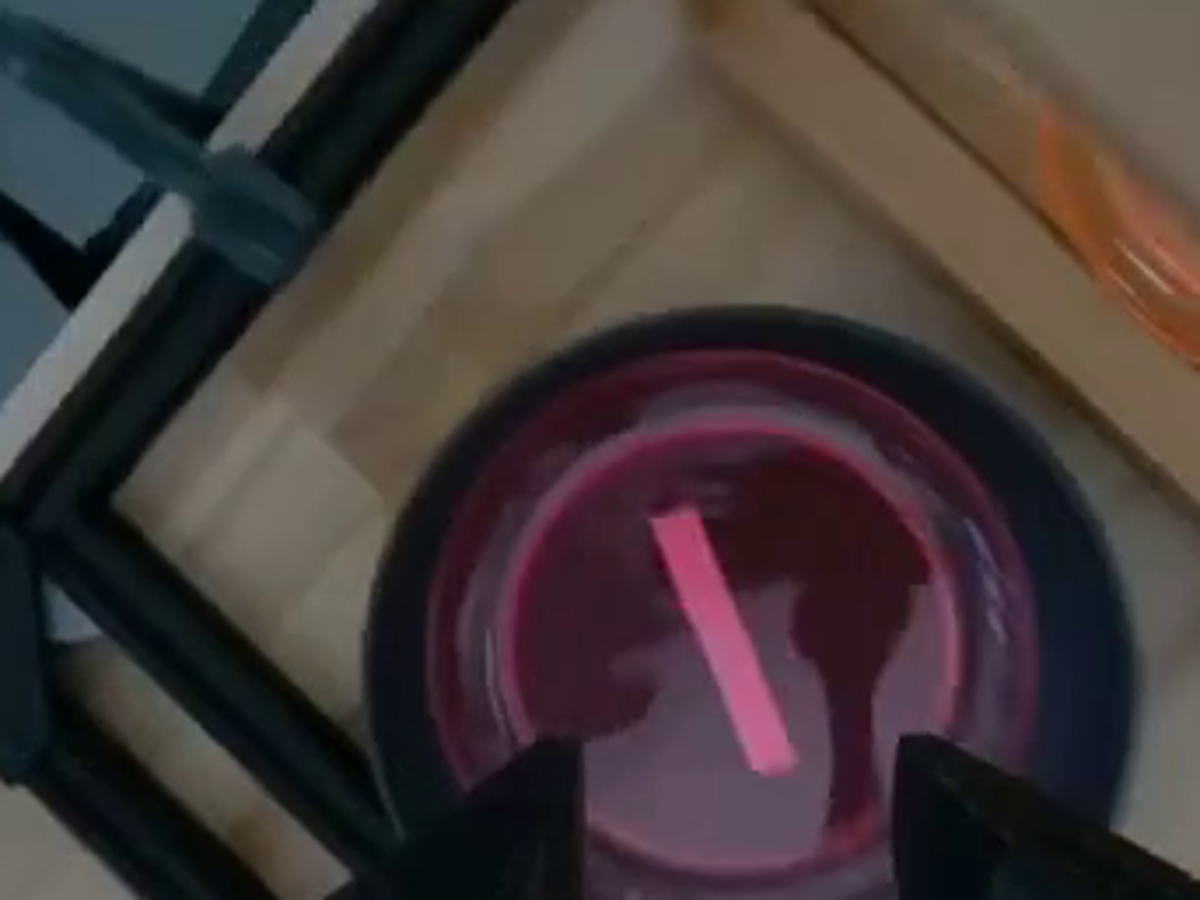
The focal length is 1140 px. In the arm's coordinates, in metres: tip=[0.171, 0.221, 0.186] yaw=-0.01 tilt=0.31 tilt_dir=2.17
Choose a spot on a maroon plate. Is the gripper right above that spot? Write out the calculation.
Maroon plate: at (736, 625)
Where the gripper would land: (829, 603)
Offset right in the picture ≈ -0.025 m
Offset up in the picture ≈ -0.006 m
Picture right, in the arm's axes = (cos(yaw), sin(yaw)) = (cos(-0.01), sin(-0.01)) = (1.000, -0.010)
Picture up, in the arm's axes = (-sin(yaw), cos(yaw)) = (0.010, 1.000)
Move = offset right × picture right + offset up × picture up = -0.025 × (1.000, -0.010) + (-0.006) × (0.010, 1.000) = (-0.025, -0.006) m
Goal = tip + move = (0.171, 0.221) + (-0.025, -0.006) = (0.146, 0.215) m
Length of the move = √((-0.025)² + (-0.006)²) = 0.026 m
Lined up (within 0.02 m)? 0.026 ≥ 0.02, so no
